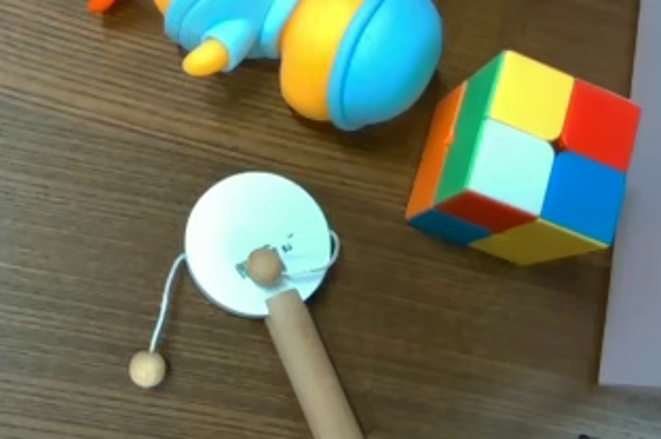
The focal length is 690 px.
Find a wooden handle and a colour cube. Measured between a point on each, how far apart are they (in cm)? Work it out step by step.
Wooden handle: at (330, 416), depth: about 21.9 cm
Colour cube: at (518, 188), depth: about 20.8 cm
Difference across the image: about 9.1 cm
Depth difference = 21.9 - 20.8 = 1.1 cm
Total distance = sqrt(difference across the image^2 + depth difference^2) = sqrt(9.1^2 + 1.1^2) = 9.2 cm
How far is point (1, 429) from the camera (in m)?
0.222
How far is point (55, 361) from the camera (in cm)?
22.8
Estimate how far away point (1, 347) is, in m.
0.226
